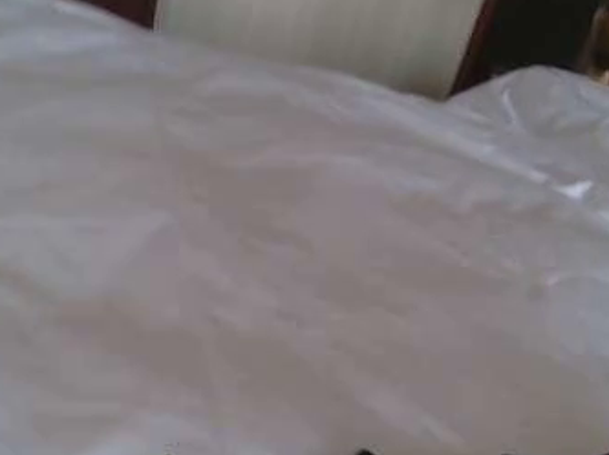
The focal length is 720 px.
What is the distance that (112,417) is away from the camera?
0.371 m

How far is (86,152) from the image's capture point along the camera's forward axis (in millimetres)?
689

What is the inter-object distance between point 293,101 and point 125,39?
0.964 ft

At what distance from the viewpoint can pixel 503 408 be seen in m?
0.497

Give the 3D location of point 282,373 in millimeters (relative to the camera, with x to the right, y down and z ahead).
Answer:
(-14, 94, 454)

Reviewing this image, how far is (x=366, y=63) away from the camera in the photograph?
11.573 ft

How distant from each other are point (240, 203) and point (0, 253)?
239mm

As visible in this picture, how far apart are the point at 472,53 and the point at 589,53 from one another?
115.8 cm

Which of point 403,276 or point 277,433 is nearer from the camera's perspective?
point 277,433

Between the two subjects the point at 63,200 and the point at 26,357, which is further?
the point at 63,200

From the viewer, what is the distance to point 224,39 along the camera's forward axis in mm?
3281

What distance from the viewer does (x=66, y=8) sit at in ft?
3.943

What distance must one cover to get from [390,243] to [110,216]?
27.2 centimetres

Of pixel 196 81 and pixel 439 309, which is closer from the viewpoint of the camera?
pixel 439 309

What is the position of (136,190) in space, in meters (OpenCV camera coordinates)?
(-0.147, -0.031, 0.637)

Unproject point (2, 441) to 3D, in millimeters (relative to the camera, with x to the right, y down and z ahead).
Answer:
(-146, 103, 336)

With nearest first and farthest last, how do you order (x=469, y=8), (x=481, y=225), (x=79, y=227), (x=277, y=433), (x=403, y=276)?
1. (x=277, y=433)
2. (x=79, y=227)
3. (x=403, y=276)
4. (x=481, y=225)
5. (x=469, y=8)

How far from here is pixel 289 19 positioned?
10.947ft

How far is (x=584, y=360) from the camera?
0.596 metres

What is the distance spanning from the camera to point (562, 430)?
49.3 centimetres

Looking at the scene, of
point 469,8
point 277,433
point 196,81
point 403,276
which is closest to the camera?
point 277,433

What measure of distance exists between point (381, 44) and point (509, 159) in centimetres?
244.3

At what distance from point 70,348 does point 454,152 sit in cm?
81.1
